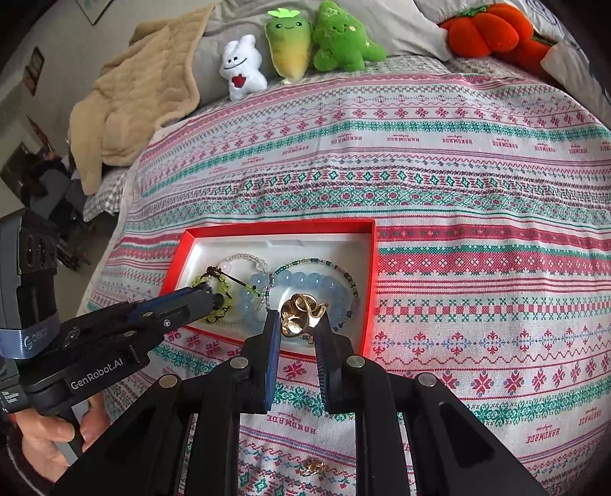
### What distance is pixel <259, 97> from the camera at (centimetres)?
about 36.8 cm

### What depth does the camera see pixel <484, 216> at (centimetres)?
about 16.2 cm

### How far away from the viewer does pixel <137, 231> sit (centimetres)?
about 37.2 cm

### What depth does the camera see pixel <371, 78> at (centimetres)?
about 28.2 cm

### depth of pixel <175, 246>
In centimetres, please.
about 28.6 cm

